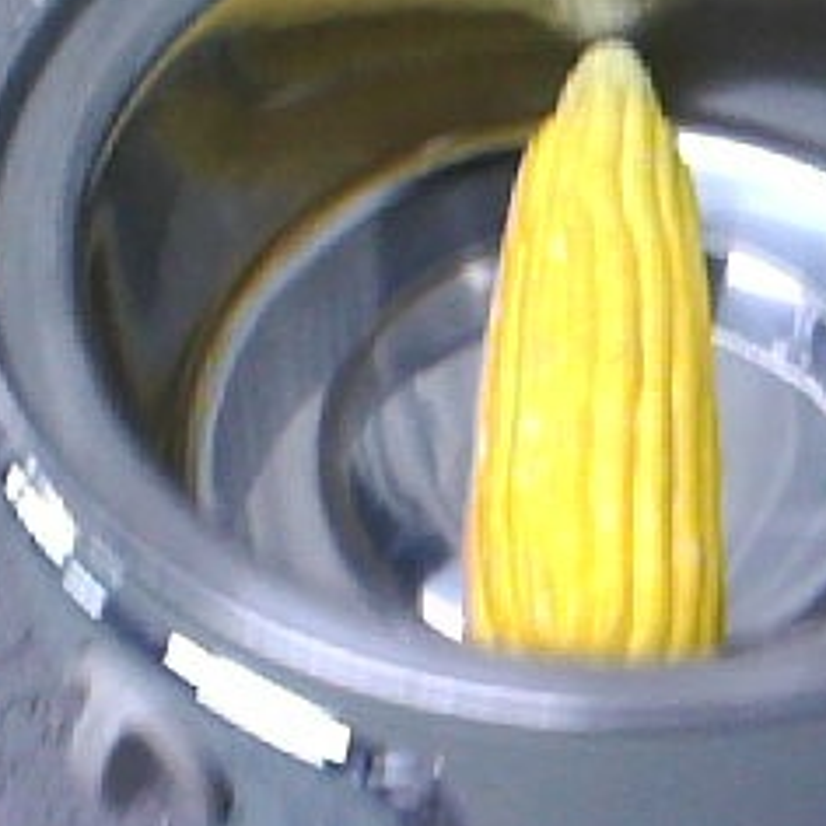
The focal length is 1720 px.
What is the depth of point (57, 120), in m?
0.324
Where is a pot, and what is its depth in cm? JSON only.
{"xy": [652, 754], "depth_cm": 26.4}
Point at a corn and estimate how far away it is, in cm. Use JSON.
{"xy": [607, 369], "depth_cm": 33.9}
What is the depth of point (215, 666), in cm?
27.9
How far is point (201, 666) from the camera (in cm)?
28.0
